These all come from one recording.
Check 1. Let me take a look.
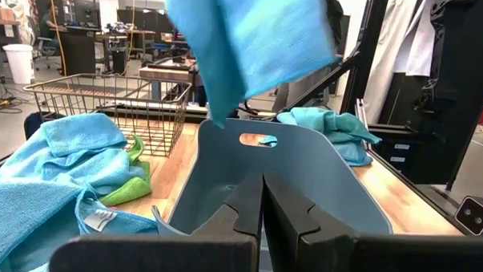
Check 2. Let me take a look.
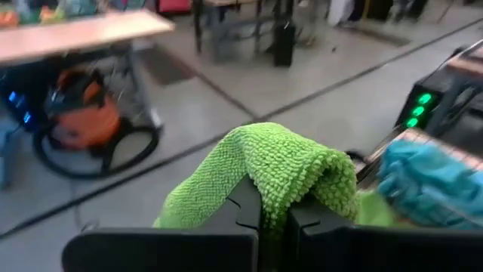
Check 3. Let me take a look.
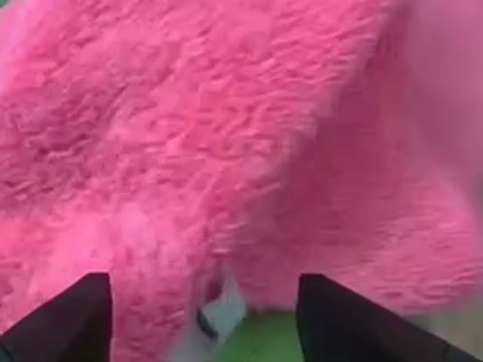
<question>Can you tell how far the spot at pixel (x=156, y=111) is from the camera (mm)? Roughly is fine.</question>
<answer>122 millimeters.</answer>
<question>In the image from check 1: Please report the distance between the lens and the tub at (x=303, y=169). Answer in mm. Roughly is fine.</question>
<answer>414 millimeters.</answer>
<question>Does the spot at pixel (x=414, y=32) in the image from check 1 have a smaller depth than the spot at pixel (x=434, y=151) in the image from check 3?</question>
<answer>No.</answer>
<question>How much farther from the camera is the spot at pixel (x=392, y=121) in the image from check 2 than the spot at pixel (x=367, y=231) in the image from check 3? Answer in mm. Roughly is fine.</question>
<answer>2280 millimeters.</answer>
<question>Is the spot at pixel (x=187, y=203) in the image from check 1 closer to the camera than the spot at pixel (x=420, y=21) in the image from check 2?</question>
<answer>Yes.</answer>
